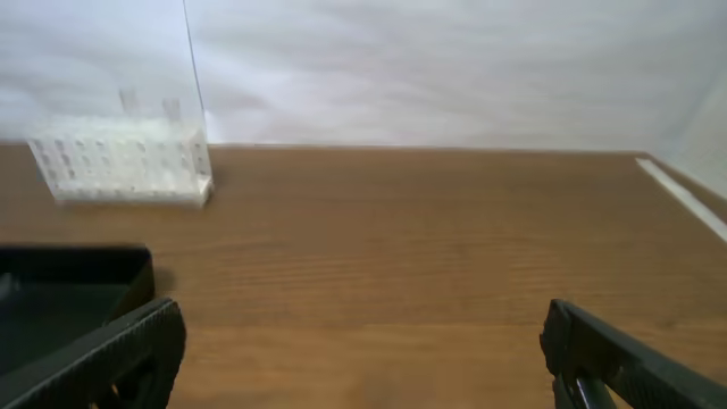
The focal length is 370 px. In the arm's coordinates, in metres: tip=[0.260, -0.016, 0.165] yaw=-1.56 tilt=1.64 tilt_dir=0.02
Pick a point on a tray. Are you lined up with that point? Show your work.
Tray: at (68, 282)
Where the gripper would land, going straight down: below the image
Offset right in the image ≈ -0.267 m
Offset up in the image ≈ 0.159 m
Image right, in the arm's axes = (cos(yaw), sin(yaw)) = (cos(-1.56), sin(-1.56)) = (0.011, -1.000)
Image up, in the arm's axes = (-sin(yaw), cos(yaw)) = (1.000, 0.011)
Move = offset right × image right + offset up × image up = -0.267 × (0.011, -1.000) + 0.159 × (1.000, 0.011) = (0.156, 0.269) m
Target = tip + move = (0.260, -0.016) + (0.156, 0.269) = (0.416, 0.253) m
Distance to move = √(0.156² + 0.269²) = 0.311 m
Lined up (within 0.02 m)? 0.311 ≥ 0.02, so no
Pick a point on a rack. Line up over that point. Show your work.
Rack: at (119, 166)
Where the gripper would land, going straight down: below the image
Offset right in the image ≈ -0.302 m
Offset up in the image ≈ 0.305 m
Image right, in the arm's axes = (cos(yaw), sin(yaw)) = (cos(-1.56), sin(-1.56)) = (0.011, -1.000)
Image up, in the arm's axes = (-sin(yaw), cos(yaw)) = (1.000, 0.011)
Move = offset right × image right + offset up × image up = -0.302 × (0.011, -1.000) + 0.305 × (1.000, 0.011) = (0.302, 0.305) m
Target = tip + move = (0.260, -0.016) + (0.302, 0.305) = (0.562, 0.289) m
Distance to move = √(0.302² + 0.305²) = 0.429 m
Lined up before the move (within 0.02 m)? 0.429 ≥ 0.02, so no
